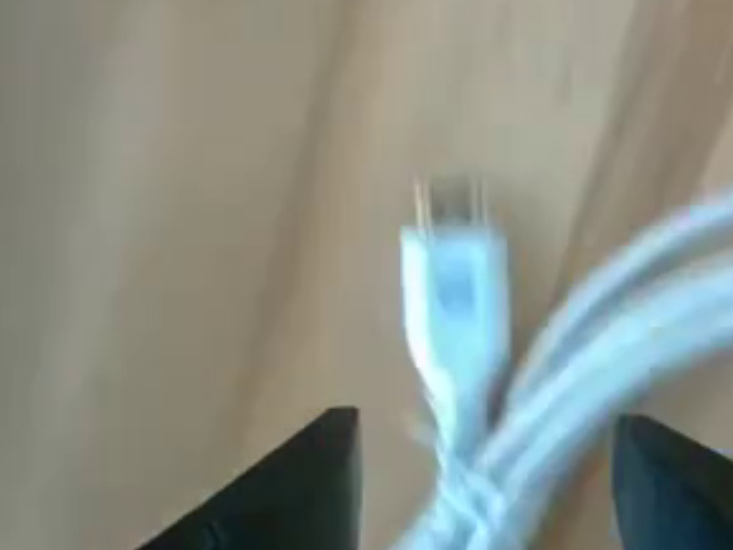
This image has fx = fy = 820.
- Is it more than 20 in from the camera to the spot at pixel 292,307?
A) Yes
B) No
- B
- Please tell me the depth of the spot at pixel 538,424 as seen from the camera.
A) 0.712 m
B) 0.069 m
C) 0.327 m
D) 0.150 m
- D
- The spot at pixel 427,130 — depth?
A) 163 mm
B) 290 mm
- A
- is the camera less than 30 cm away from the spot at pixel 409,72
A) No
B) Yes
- B
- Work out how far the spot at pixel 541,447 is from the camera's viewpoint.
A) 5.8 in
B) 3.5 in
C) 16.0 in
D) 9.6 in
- A
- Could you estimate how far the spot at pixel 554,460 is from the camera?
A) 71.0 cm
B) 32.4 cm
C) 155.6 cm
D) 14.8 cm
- D
